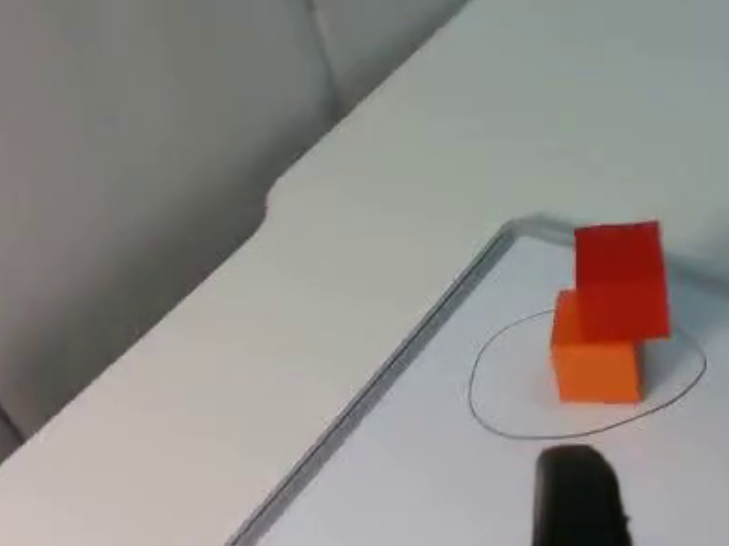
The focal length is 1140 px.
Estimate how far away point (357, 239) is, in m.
0.873
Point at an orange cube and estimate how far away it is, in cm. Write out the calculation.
Position in the image: (597, 368)
Edge pixels: (550, 347), (640, 347)
Apparent span = 640 - 550 = 90 px
Actual span ≈ 5.1 cm
Depth = focal length · actual span / apparent span = 1140 · 5.1 / 90 = 64.6 cm
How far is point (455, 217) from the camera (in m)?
0.870
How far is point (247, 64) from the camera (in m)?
0.926
